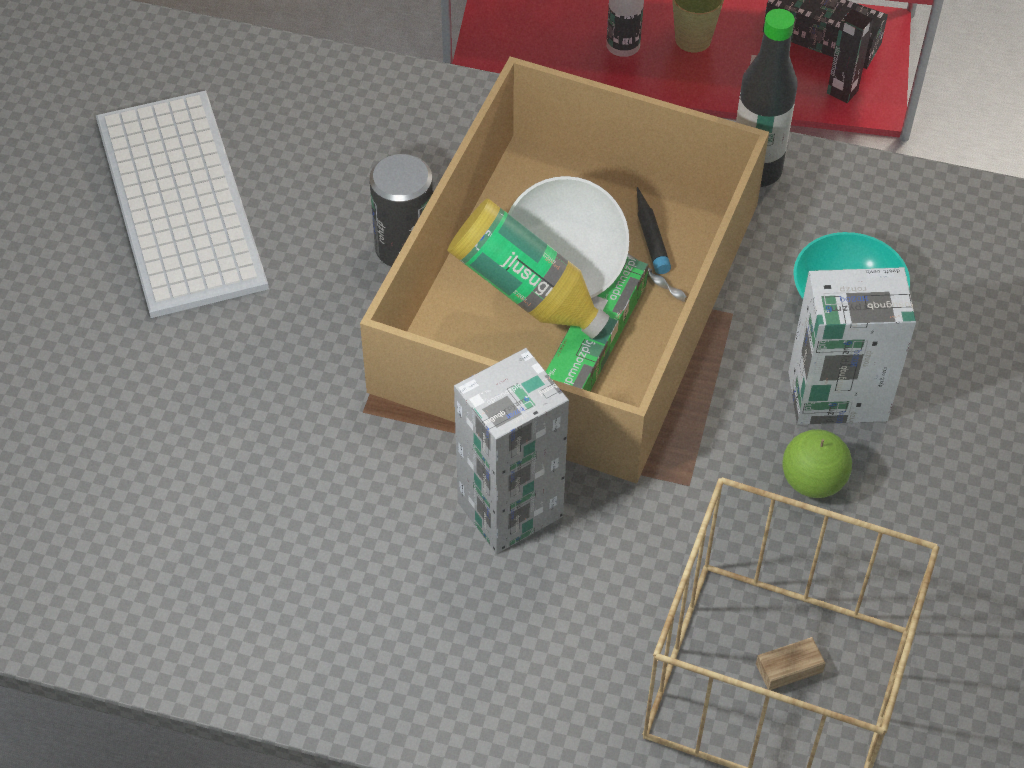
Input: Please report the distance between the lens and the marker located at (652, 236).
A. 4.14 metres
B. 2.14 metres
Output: B
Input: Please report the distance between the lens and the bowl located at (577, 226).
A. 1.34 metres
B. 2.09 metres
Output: B
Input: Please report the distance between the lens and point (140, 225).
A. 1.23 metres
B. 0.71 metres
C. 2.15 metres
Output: C
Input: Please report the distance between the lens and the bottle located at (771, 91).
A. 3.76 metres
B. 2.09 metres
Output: B
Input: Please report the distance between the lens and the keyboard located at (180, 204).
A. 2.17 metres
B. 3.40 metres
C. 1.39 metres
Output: A
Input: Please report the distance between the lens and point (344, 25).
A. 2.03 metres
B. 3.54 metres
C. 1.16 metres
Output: B
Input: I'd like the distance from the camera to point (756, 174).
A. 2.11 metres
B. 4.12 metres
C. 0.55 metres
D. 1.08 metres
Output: A
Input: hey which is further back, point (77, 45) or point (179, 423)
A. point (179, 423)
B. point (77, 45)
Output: B
